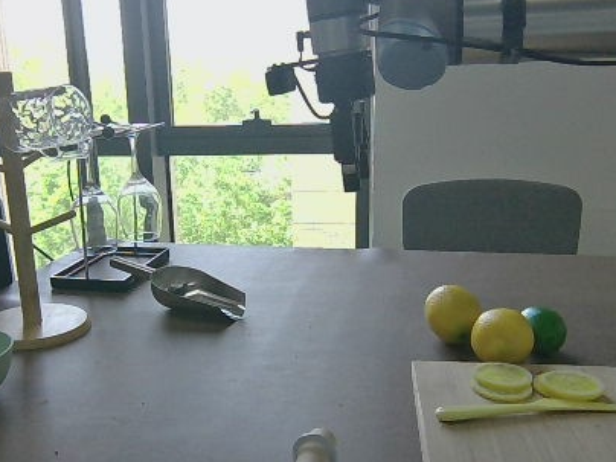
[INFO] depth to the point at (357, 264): 124.5 centimeters
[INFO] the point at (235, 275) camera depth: 119.0 centimeters
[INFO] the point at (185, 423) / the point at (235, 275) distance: 51.9 centimeters
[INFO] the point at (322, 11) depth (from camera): 83.8 centimeters
